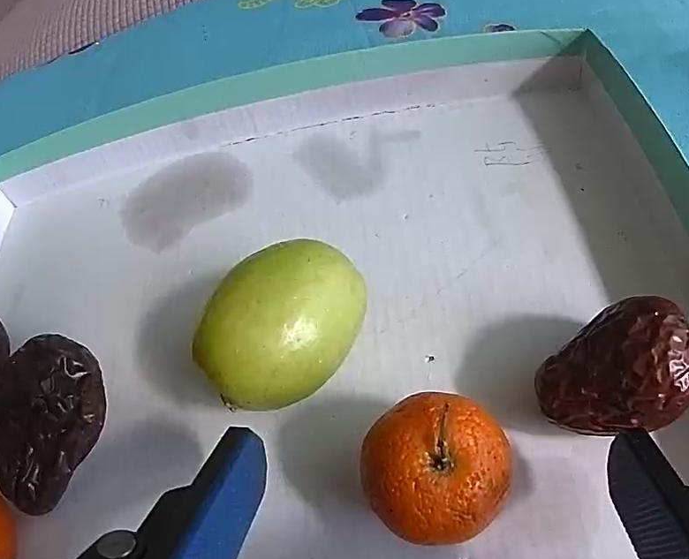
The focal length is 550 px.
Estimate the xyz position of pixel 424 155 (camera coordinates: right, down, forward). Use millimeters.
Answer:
(29, -46, 197)

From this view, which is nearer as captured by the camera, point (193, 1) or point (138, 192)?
point (138, 192)

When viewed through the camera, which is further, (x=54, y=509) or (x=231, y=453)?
(x=54, y=509)

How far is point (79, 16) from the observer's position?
0.39 metres

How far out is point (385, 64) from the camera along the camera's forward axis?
20.0cm

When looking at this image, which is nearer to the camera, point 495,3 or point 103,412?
point 103,412

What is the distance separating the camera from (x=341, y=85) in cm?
20.6

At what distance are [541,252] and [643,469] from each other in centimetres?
9.1

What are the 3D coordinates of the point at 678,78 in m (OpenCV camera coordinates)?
(0.148, -0.094, 0.200)

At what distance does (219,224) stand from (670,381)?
0.517ft

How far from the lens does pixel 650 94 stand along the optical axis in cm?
19.6

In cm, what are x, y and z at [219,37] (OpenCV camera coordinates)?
(-7.7, -13.9, 28.8)

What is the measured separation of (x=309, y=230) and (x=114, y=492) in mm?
108

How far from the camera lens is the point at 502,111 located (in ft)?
0.67

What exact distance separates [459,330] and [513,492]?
0.163ft

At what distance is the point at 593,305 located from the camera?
14.9cm

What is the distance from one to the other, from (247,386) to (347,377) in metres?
0.04

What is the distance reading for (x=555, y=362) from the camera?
0.408 feet

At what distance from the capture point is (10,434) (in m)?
0.14

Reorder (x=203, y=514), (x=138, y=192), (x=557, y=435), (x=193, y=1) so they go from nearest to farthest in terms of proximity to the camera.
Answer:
(x=203, y=514)
(x=557, y=435)
(x=138, y=192)
(x=193, y=1)

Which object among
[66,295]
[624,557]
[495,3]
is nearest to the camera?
[624,557]

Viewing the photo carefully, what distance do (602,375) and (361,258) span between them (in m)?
0.09

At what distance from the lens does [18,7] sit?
0.48 meters
